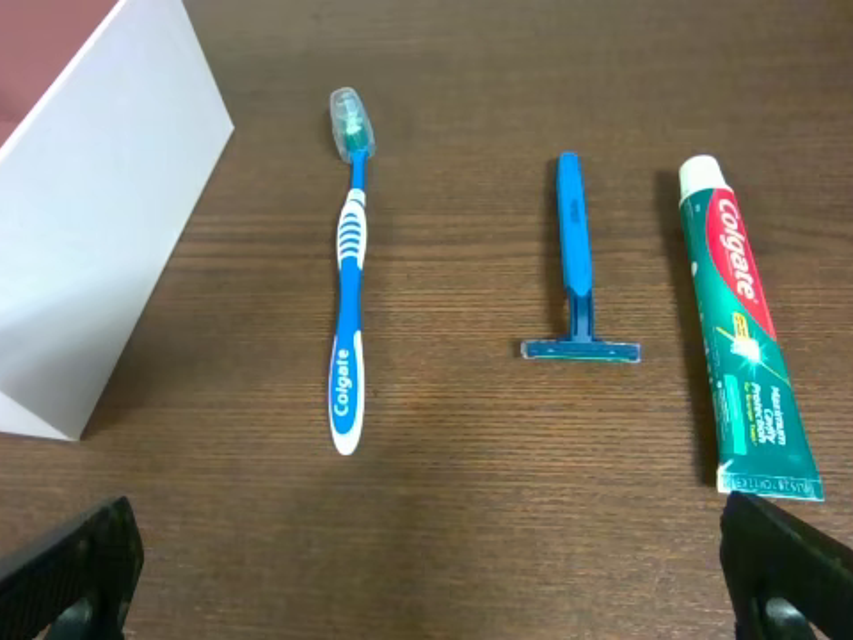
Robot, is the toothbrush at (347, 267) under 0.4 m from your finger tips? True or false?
True.
